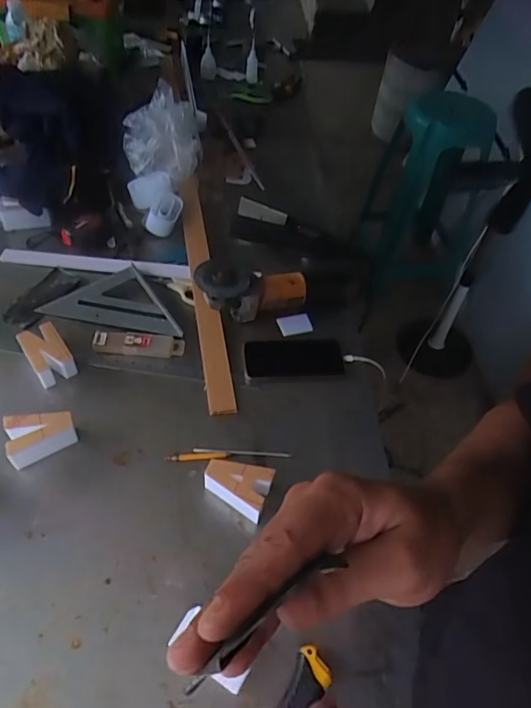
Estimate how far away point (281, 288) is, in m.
0.819
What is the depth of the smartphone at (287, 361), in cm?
80.5
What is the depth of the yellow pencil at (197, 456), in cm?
68.5
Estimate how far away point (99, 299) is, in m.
0.843
